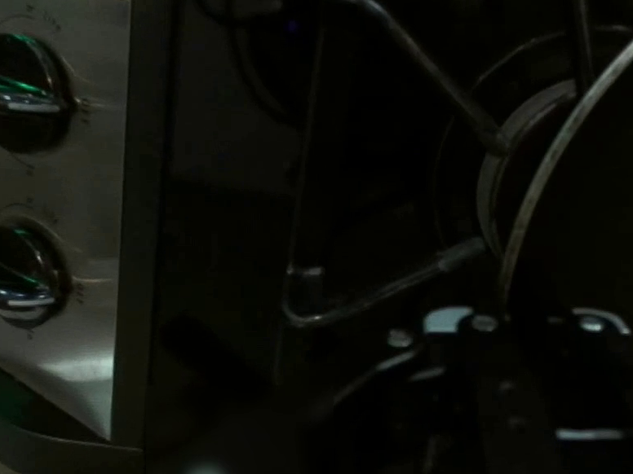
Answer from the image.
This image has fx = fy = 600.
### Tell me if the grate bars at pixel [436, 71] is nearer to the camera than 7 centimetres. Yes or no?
no

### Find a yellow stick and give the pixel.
yellow stick not found

